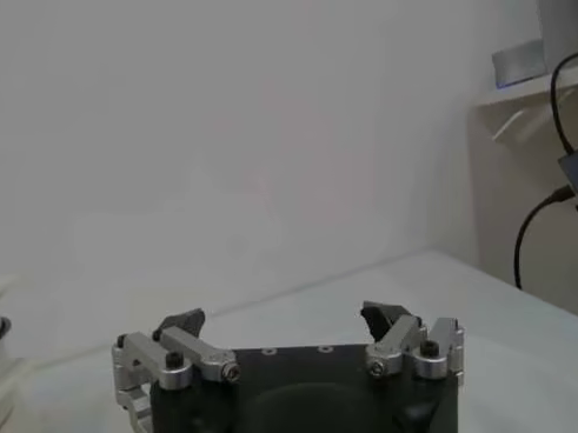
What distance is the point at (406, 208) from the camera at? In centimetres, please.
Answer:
About 62.6cm
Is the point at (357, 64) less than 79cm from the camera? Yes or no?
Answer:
Yes
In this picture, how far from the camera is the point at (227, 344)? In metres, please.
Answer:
About 0.504m
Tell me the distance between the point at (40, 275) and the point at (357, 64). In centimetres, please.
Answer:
About 59.3cm
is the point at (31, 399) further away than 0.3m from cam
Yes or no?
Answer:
Yes
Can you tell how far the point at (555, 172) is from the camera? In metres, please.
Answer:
About 0.605m
